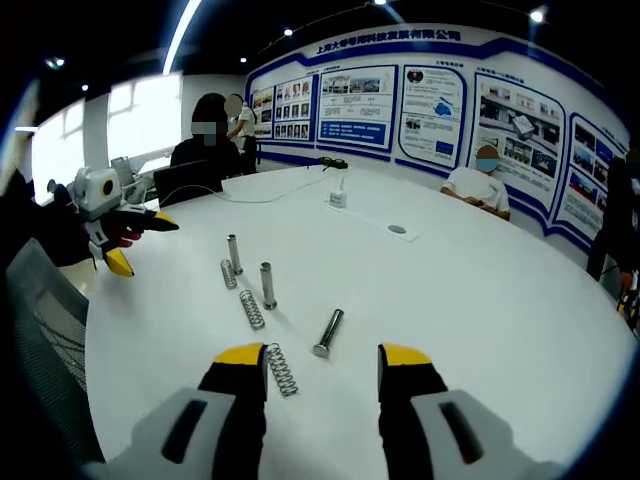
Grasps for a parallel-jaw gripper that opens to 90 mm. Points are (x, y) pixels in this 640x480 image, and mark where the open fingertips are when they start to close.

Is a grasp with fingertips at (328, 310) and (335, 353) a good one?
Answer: No

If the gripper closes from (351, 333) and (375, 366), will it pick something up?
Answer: No

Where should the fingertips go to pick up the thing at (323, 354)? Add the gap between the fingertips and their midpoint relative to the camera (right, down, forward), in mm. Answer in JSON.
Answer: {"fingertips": [[315, 328], [345, 337]], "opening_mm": 32, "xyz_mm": [7, 89, 204]}

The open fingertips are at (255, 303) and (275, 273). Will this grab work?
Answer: Yes

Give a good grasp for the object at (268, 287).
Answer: [[260, 302], [275, 275]]

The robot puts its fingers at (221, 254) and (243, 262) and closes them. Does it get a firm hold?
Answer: Yes

